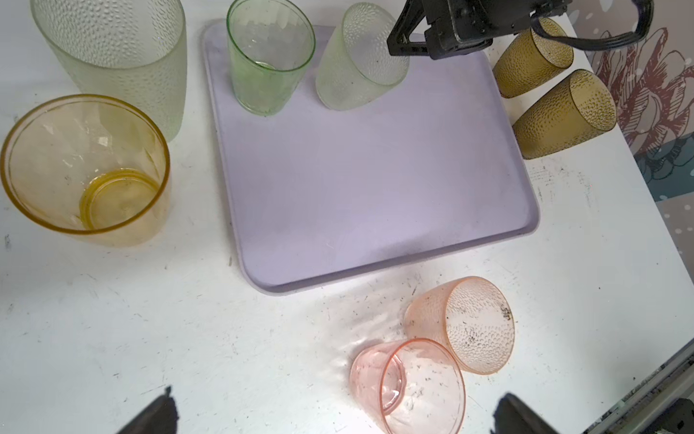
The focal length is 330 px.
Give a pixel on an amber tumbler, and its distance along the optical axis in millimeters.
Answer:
(85, 169), 242 millimeters

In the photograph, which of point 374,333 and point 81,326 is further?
point 374,333

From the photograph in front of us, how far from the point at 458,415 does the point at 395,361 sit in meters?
0.077

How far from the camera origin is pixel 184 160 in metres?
0.295

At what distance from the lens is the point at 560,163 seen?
49.8 centimetres

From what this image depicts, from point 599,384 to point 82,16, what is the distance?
615 mm

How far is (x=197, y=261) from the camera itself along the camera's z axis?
0.277 m

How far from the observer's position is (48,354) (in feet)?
0.732

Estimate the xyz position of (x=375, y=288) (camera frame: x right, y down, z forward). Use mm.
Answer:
(28, 68, 333)

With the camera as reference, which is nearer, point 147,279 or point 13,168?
point 13,168

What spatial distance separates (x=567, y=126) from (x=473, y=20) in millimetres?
234

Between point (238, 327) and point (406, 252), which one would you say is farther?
point (406, 252)

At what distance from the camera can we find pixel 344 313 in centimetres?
31.4

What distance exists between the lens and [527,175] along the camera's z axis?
0.443 meters

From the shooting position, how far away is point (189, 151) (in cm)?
29.9

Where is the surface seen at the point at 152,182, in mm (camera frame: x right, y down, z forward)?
(-167, -27, 273)

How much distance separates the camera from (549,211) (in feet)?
1.511

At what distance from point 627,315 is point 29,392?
0.655 metres
